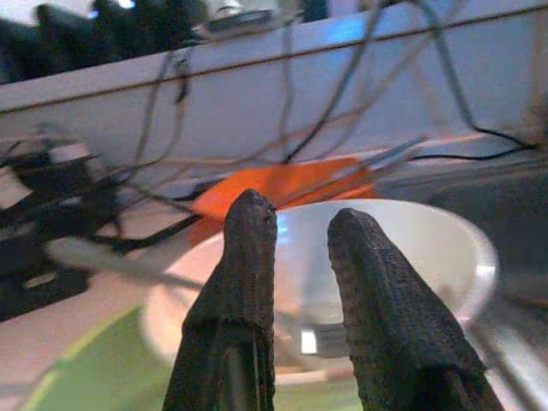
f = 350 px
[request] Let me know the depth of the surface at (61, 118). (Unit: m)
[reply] 0.577
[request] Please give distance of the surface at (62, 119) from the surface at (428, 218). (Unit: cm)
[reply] 60.9
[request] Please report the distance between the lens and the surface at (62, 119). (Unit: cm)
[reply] 57.7
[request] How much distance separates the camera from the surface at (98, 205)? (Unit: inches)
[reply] 20.6
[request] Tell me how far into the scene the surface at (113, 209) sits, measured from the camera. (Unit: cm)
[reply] 54.6
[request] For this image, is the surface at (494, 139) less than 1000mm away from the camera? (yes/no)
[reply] Yes
